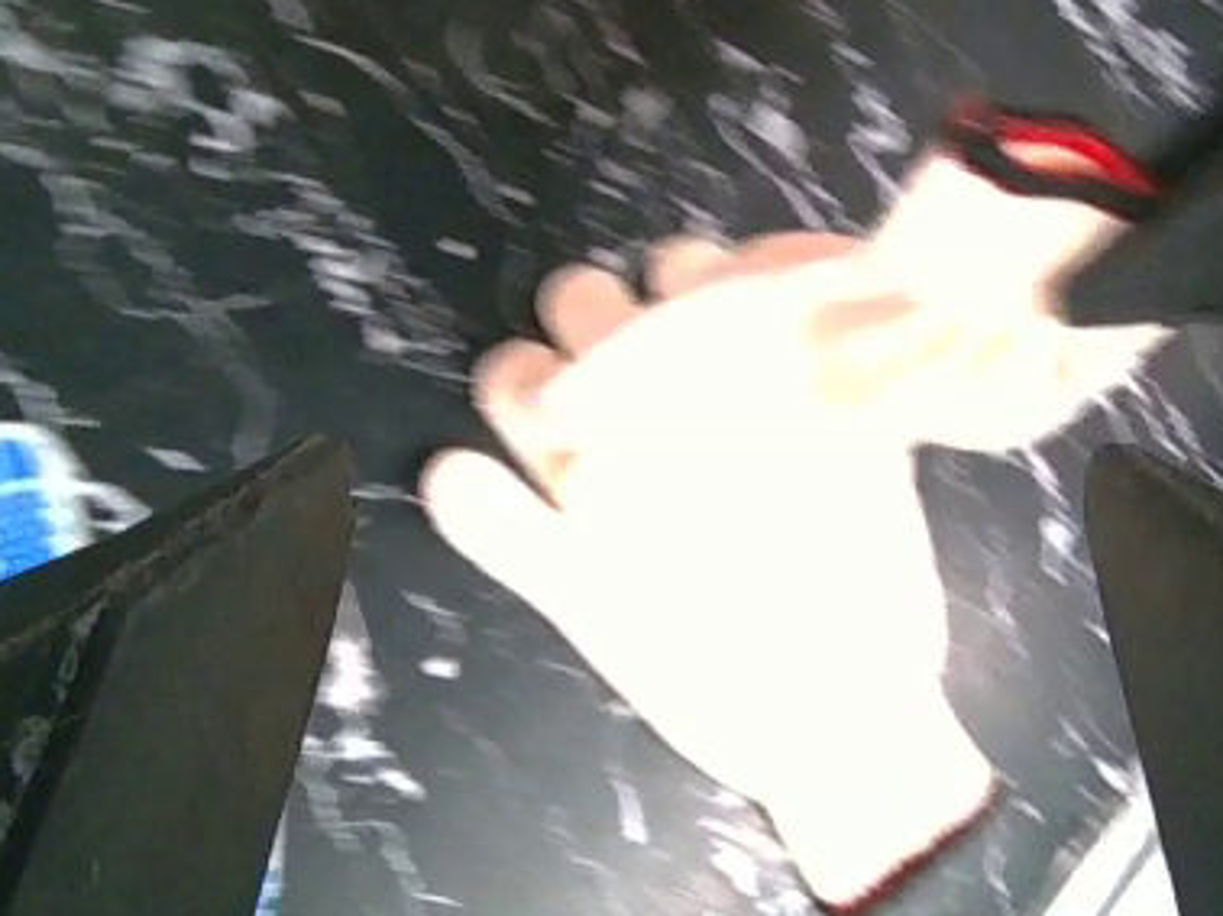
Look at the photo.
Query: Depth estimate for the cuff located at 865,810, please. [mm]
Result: Around 398 millimetres.
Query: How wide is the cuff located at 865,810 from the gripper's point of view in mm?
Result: Around 71 millimetres.
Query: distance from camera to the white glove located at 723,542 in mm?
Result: Around 405 millimetres.
